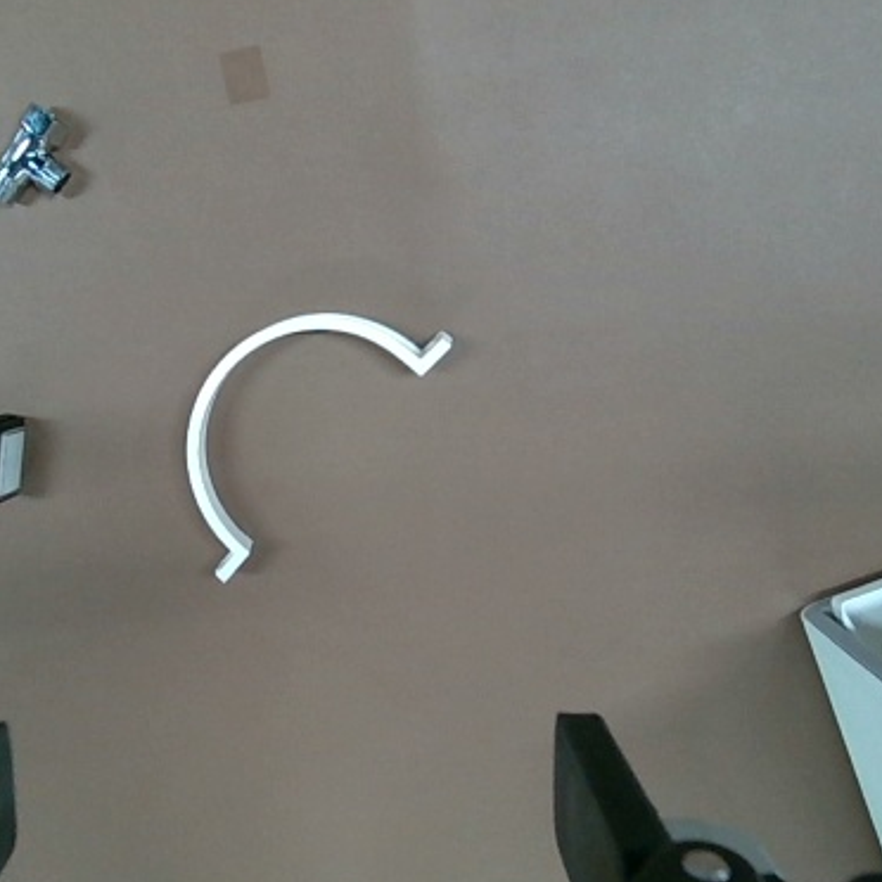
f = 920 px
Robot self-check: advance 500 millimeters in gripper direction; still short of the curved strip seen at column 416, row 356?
no
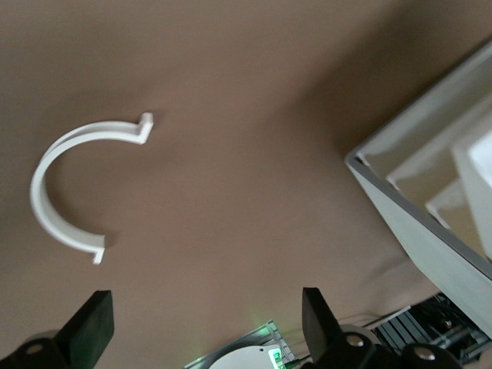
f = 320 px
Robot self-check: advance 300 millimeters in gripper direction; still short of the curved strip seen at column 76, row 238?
no
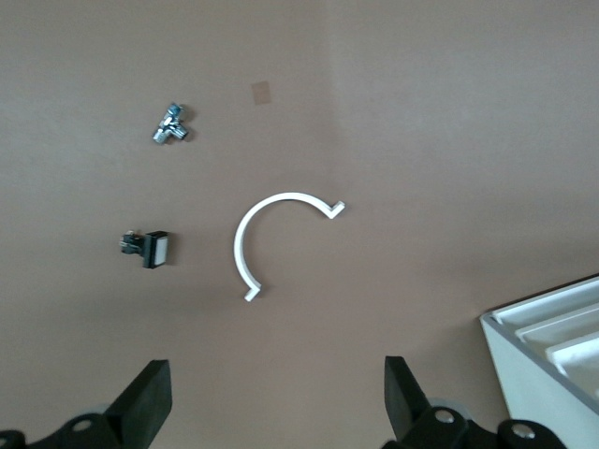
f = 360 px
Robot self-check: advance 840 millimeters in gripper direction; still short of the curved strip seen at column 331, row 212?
no
